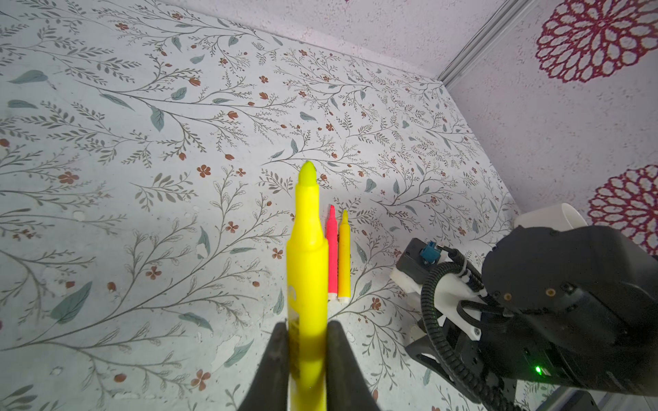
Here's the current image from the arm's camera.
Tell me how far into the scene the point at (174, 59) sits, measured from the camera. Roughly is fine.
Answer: ~35 centimeters
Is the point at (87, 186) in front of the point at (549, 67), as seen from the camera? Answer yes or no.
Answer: Yes
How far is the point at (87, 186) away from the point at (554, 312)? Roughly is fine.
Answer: ~39 centimeters
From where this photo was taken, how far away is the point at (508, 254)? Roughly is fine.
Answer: ~16 centimeters
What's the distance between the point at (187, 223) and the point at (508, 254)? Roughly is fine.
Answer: ~30 centimeters
